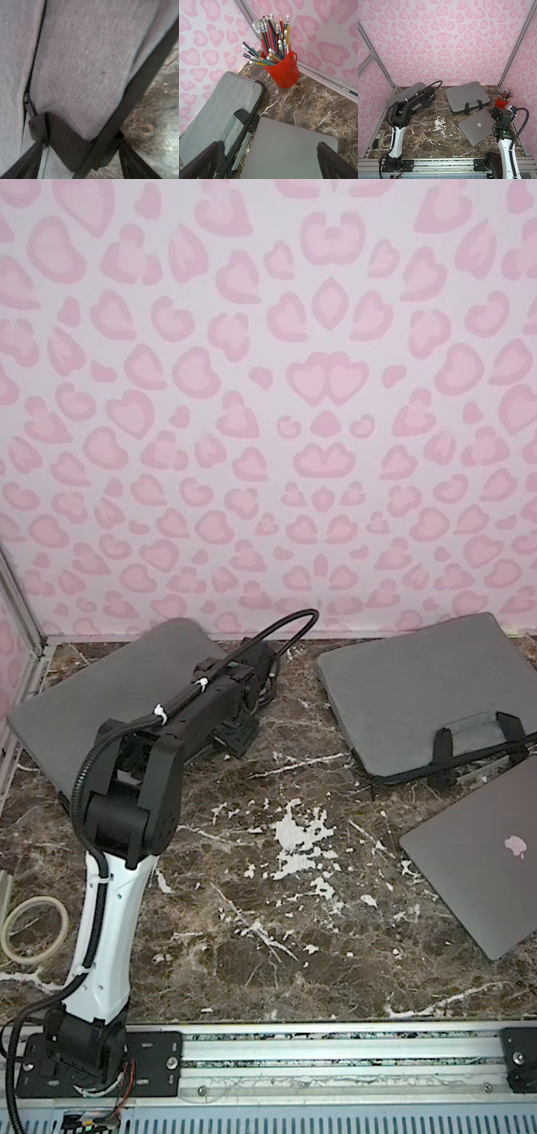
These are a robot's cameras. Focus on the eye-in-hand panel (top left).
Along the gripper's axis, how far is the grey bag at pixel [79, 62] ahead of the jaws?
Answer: 14mm
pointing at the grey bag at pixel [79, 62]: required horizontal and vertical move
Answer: Left 0mm, then up 71mm
